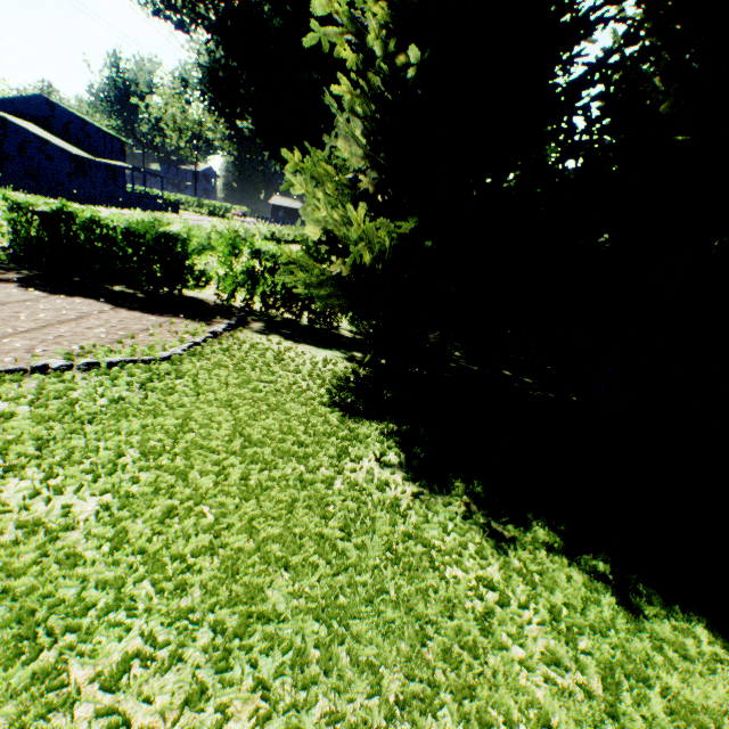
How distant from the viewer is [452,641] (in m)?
2.48

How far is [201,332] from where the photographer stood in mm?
7473

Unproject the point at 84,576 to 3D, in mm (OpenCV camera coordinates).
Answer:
(-1873, 1423, 2441)

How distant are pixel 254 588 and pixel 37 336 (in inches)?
233

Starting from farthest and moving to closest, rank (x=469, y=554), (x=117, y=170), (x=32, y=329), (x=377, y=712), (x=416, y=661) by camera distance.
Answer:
(x=117, y=170) → (x=32, y=329) → (x=469, y=554) → (x=416, y=661) → (x=377, y=712)

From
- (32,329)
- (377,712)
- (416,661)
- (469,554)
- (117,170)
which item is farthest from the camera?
(117,170)

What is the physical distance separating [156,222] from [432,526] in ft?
29.8

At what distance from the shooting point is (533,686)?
236 cm

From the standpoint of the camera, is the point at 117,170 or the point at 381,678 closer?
the point at 381,678

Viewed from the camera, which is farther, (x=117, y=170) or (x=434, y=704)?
(x=117, y=170)

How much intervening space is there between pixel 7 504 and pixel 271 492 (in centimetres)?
202

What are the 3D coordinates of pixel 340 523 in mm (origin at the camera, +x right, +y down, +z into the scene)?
(-219, 1420, 3258)

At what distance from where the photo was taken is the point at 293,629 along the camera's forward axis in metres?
2.42

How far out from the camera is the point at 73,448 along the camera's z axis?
3.63 meters

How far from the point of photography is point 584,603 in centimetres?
294

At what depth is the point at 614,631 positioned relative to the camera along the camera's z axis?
111 inches

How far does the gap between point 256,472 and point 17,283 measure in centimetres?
871

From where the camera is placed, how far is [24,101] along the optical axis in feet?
137

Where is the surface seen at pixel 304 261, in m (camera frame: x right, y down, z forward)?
(-1.07, -1.85, 6.55)

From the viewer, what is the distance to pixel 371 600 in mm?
2682

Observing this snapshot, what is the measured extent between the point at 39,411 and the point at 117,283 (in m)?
7.34

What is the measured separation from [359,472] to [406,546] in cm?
110

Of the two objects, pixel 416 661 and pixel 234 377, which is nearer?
pixel 416 661
